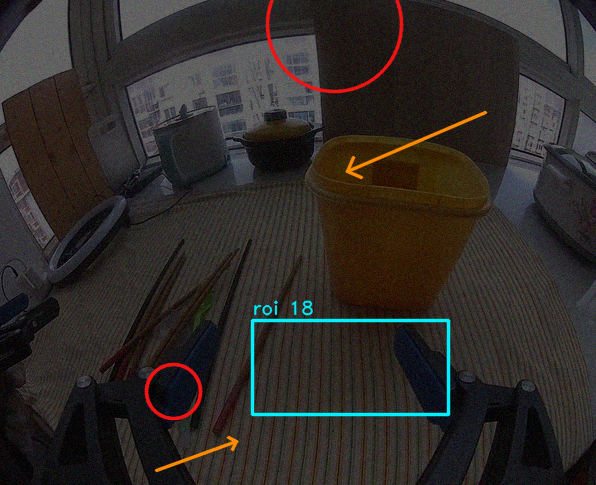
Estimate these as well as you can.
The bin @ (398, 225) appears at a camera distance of 15.3cm.
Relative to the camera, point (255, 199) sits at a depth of 42.0cm.
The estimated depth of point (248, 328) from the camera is 23.7cm.
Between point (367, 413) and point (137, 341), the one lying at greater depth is point (137, 341).
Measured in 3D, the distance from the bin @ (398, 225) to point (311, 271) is 15.0cm.
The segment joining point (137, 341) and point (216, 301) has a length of 11.0cm.
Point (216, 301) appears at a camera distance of 26.6cm.
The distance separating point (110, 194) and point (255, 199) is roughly 51.6cm.
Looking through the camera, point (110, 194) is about 57.0cm away.
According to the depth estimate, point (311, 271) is 28.7cm from the camera.
